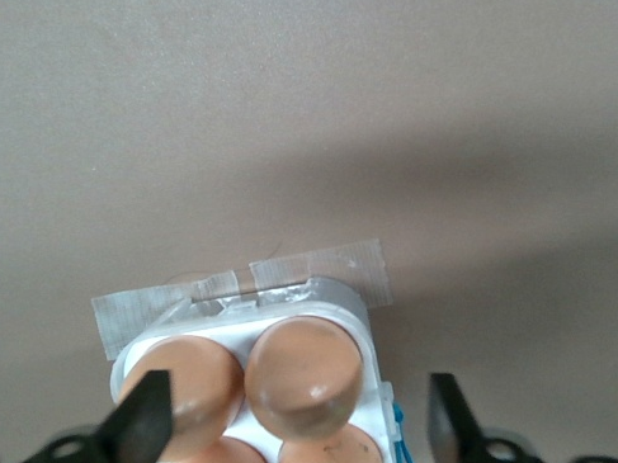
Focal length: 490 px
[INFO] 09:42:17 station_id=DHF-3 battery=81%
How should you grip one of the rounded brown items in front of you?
Gently, with light, even pressure.

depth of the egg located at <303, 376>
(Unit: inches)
6.8 inches

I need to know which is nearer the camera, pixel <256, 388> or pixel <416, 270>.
pixel <256, 388>

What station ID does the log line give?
DHF-3

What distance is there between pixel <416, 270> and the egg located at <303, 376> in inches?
2.7 inches

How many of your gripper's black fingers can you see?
Two.

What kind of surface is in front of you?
It is a plain, smooth, greyish-beige surface.

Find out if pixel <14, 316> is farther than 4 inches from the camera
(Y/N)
Y

